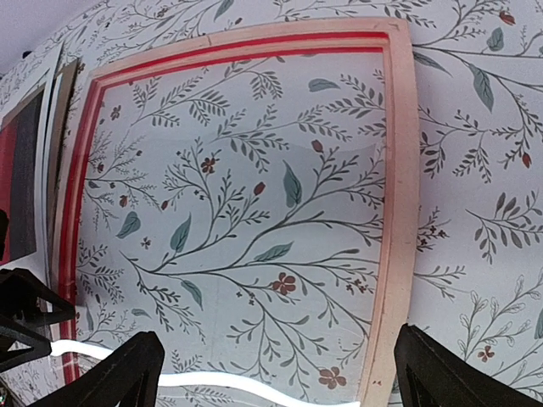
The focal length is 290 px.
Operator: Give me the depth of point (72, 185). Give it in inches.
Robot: ~10.3 inches
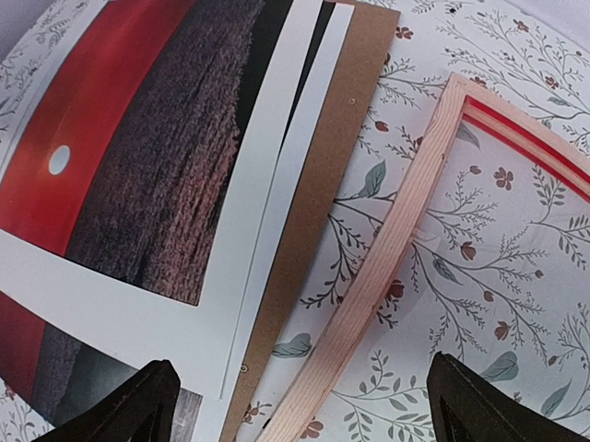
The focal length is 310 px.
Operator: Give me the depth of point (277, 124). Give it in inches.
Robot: ~7.7 inches
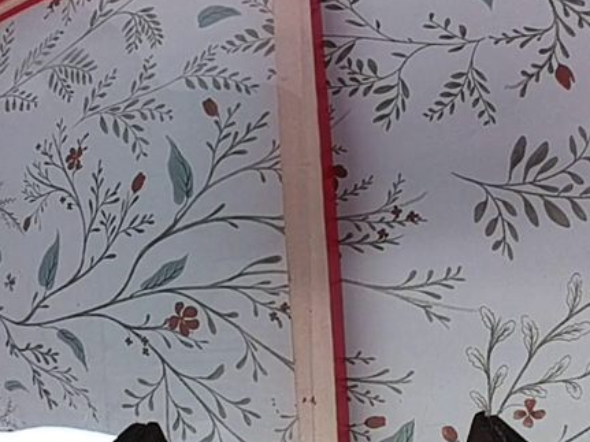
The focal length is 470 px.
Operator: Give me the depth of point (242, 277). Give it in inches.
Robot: ~7.7 inches
